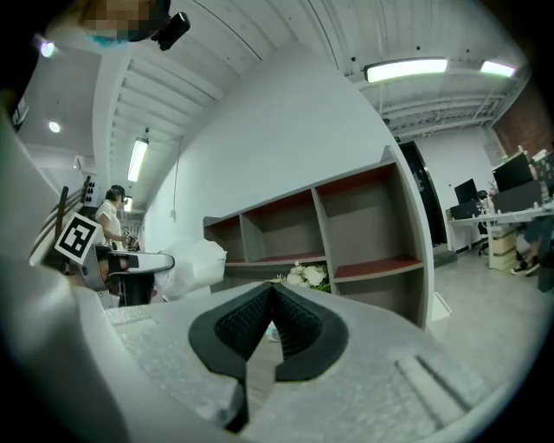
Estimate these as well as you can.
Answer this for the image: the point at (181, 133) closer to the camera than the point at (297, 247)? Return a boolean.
false
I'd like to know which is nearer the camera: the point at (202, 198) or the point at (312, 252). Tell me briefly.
the point at (312, 252)
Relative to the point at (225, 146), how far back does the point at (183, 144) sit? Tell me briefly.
52.9cm behind.
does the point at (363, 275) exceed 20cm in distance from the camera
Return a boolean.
true
